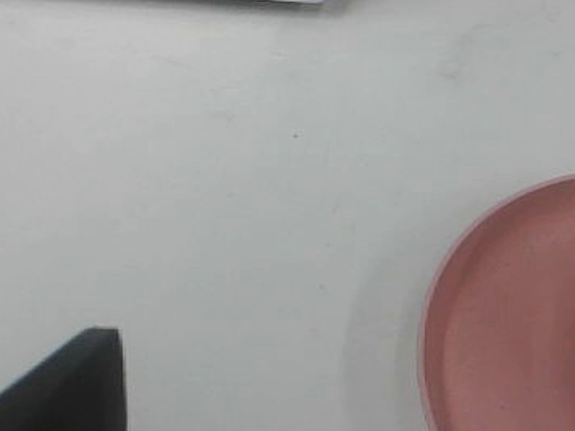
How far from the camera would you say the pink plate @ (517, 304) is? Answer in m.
~0.384 meters
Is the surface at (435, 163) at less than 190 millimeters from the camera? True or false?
false
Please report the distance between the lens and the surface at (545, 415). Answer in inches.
~13.8 inches
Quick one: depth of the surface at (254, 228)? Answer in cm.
~43.6 centimeters
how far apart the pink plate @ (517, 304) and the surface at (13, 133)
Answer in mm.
~314 millimeters
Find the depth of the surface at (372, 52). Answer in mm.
~509 millimeters
